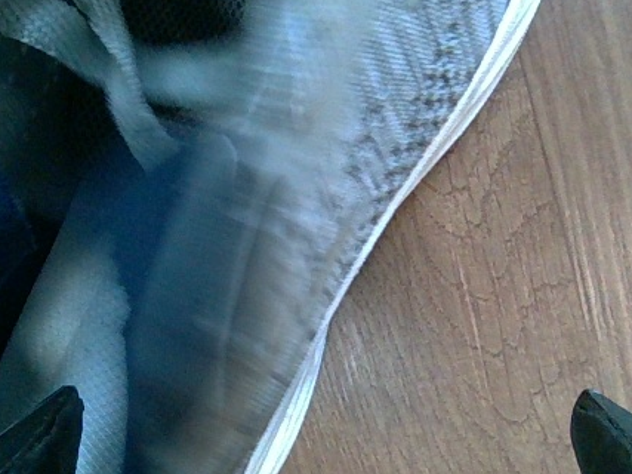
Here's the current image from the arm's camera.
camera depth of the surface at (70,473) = 8.7 centimeters
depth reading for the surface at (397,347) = 16.9 centimeters
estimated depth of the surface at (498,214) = 16.3 centimeters
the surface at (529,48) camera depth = 16.1 centimeters
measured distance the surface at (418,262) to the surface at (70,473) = 10.8 centimeters
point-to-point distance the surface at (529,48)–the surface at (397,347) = 8.8 centimeters
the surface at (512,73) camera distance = 16.2 centimeters
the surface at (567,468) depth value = 16.6 centimeters
